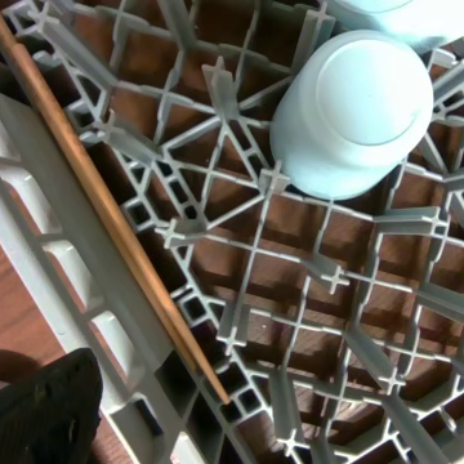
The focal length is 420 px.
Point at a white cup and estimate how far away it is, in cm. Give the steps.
Position in the image: (353, 114)
Opposite edges: (303, 67), (397, 162)
Span in the image = sqrt((397 - 303)**2 + (162 - 67)**2) = 134 px
Actual span ~ 5.6 cm
Distance from the camera = focal length * actual span / span in the image = 420 * 5.6 / 134 = 17.6 cm
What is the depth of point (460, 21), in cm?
21.5
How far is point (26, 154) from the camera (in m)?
0.21
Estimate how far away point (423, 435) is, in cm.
23.2
